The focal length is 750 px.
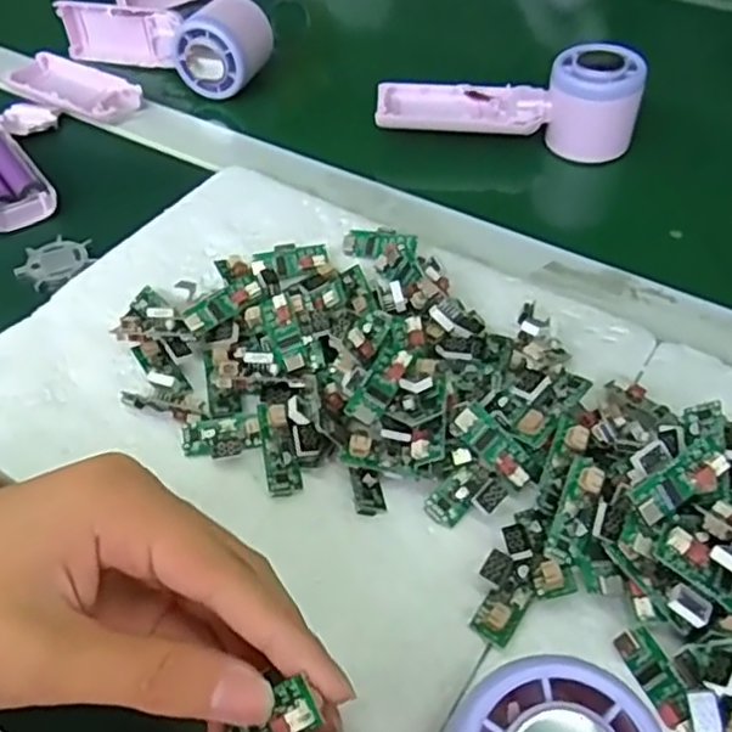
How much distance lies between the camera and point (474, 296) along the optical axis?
1.229ft

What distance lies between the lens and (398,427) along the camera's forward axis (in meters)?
0.301

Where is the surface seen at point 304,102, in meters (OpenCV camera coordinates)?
(-0.083, -0.358, 1.020)

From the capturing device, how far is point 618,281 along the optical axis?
15.80 inches

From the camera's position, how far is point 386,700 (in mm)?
253

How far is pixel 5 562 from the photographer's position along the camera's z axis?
0.669ft

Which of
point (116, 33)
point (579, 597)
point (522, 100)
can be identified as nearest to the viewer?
point (579, 597)

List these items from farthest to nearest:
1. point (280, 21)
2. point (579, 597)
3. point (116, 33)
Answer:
1. point (280, 21)
2. point (116, 33)
3. point (579, 597)

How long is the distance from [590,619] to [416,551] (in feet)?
0.220

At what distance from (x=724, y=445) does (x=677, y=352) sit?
3.36 inches

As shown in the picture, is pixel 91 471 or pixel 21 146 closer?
pixel 91 471

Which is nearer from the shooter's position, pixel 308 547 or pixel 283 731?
pixel 283 731

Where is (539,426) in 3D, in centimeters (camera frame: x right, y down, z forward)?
(6.8, 2.4, 29.4)

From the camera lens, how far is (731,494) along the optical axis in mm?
269

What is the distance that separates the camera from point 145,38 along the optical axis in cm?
55.4

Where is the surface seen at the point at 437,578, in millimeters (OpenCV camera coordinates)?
(27, 79, 281)

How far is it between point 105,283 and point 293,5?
16.03 inches

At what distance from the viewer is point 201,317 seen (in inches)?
13.61

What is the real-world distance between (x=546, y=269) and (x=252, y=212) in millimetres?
167

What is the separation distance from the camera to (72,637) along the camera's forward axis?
0.201m

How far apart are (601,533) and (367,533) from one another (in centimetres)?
8.7

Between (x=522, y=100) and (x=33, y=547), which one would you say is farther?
(x=522, y=100)
